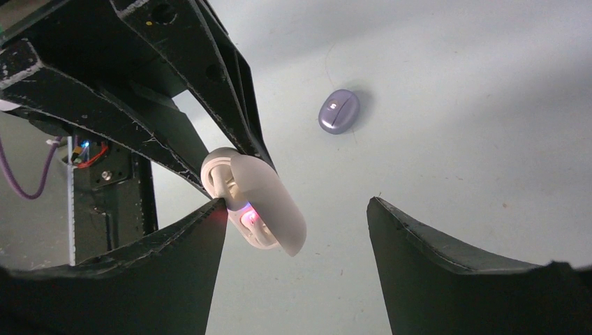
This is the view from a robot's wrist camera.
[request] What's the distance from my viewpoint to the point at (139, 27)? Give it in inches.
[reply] 3.8 in or so.
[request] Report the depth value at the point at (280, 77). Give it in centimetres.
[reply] Somewhere near 45.8 cm.
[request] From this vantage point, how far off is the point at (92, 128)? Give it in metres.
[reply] Depth: 0.121 m.
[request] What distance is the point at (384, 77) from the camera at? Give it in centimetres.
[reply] It's 42.7 cm away.
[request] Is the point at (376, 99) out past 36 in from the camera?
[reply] no
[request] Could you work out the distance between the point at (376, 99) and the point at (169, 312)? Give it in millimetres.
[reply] About 394 mm apart.
